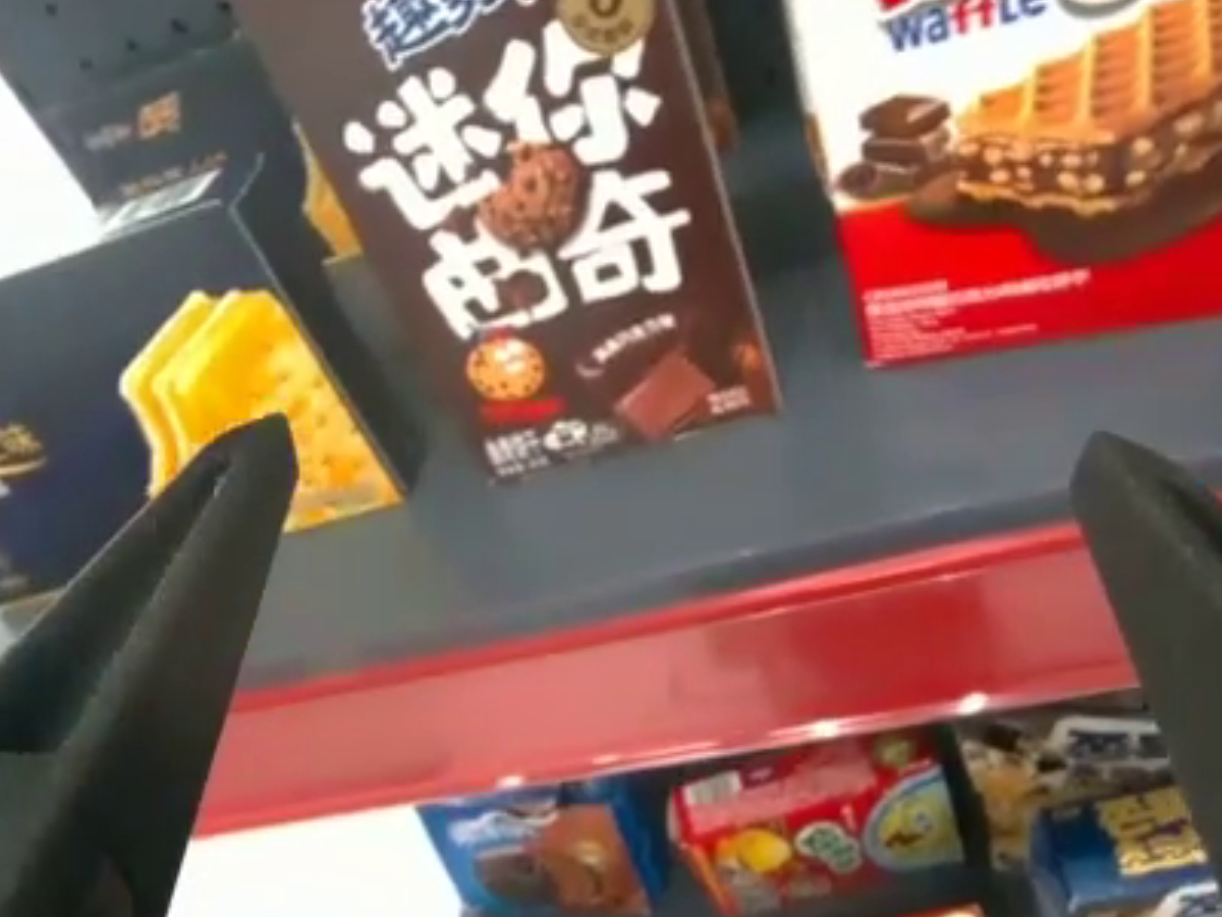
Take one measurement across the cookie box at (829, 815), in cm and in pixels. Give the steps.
Real size ≈ 15.6 cm
Opposite edges: (686, 853), (946, 785)
Size in pixels = √((946 − 686)² + (853 − 785)²) = 269 px
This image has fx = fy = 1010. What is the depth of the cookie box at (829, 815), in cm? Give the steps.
Depth = focal length × real size / size in pixels = 1010 × 15.6 / 269 = 58.6 cm
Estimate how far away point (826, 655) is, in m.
0.240
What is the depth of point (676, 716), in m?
0.252
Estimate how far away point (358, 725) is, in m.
0.270
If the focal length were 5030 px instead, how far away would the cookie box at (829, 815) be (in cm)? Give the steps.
Depth = focal length × real size / size in pixels = 5030 × 15.6 / 269 = 291.7 cm
